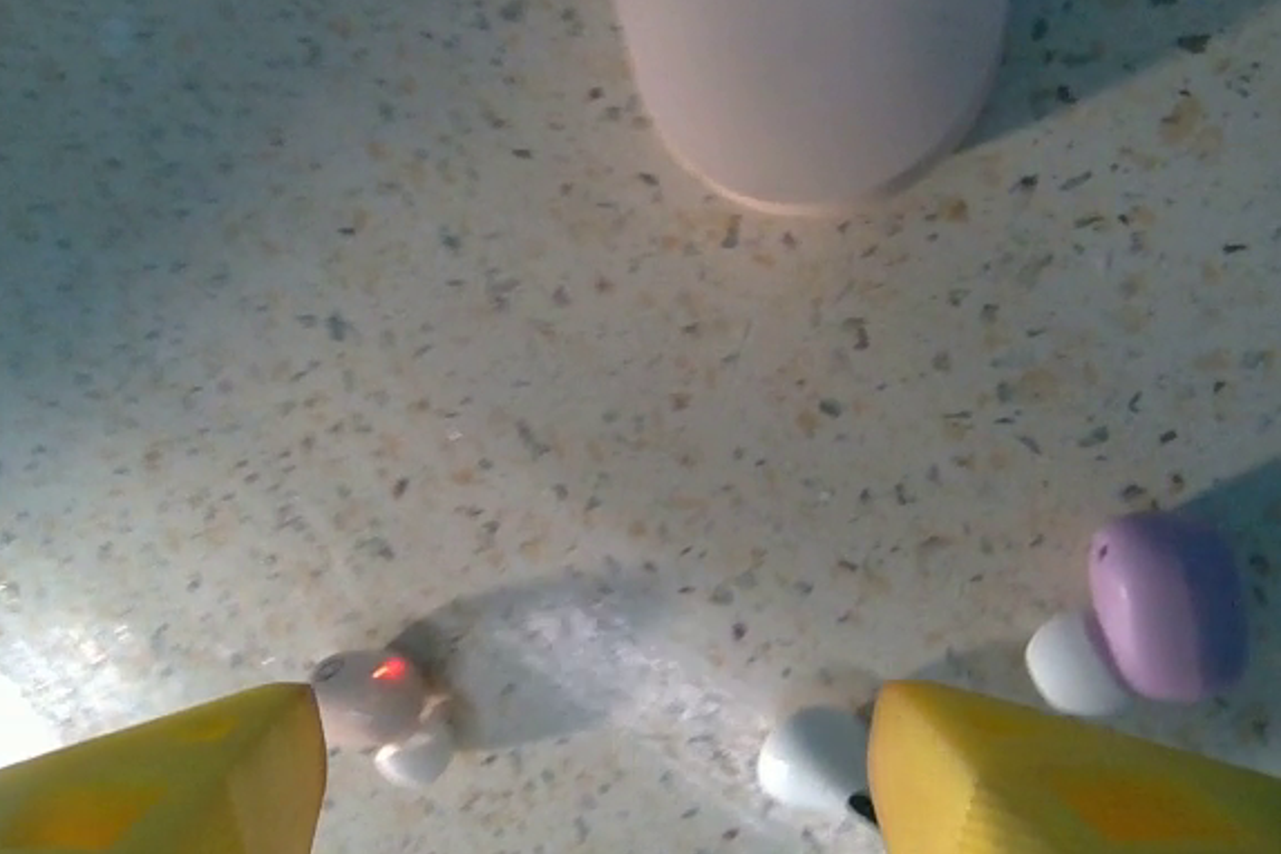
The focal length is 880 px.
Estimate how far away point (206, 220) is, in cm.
15.7
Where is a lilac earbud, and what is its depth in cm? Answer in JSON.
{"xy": [1165, 606], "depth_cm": 9.5}
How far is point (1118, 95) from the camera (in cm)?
10.3
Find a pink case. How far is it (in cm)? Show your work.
Location: (801, 12)
Edge pixels: (622, 36), (1002, 36)
Apparent size = 1002 − 622 = 380 px
Actual size ≈ 4.0 cm
Depth = focal length × actual size / apparent size = 880 × 4.0 / 380 = 9.3 cm
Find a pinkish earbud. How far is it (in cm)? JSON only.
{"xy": [383, 696], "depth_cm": 13.9}
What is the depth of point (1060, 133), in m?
0.105
